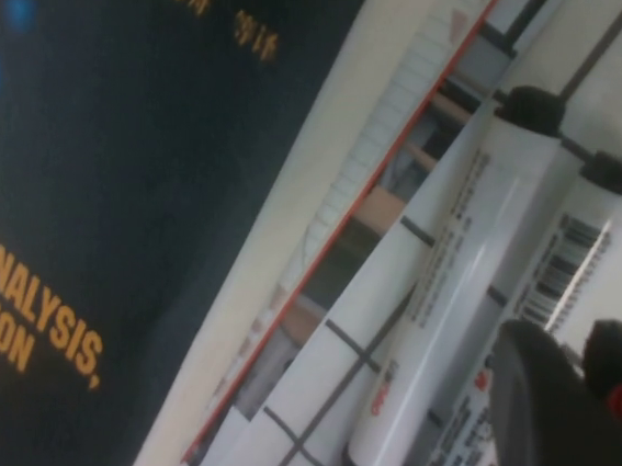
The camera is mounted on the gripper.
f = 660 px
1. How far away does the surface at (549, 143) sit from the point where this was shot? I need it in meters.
Approximately 0.161 meters.
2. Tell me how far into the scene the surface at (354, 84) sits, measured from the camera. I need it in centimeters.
About 13.8 centimeters.
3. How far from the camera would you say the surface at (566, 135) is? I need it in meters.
Roughly 0.164 meters.
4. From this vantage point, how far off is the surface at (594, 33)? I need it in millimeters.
159 millimeters, roughly.
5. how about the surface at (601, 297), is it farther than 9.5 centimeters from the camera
yes
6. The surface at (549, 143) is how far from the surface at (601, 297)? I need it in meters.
Best guess: 0.042 meters.
